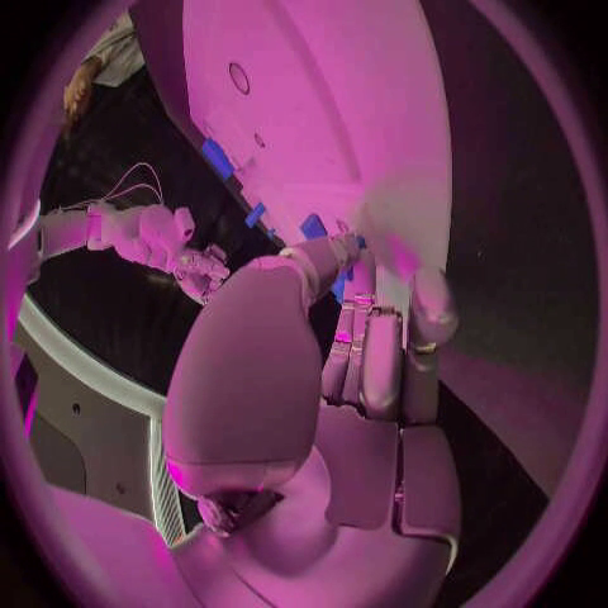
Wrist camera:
the point at 426,137 depth from viewpoint: 1.7 in
depth to the point at 246,174: 8.7 in
3D dist the point at 326,152 to the point at 246,174: 7.6 in
camera depth of the point at 278,177: 6.0 in
the point at 350,181 ↔ the point at 180,261 distance: 12.8 in
closest between the point at 314,160 and the point at 180,261: the point at 314,160
the point at 326,152 camera distance: 3.2 in
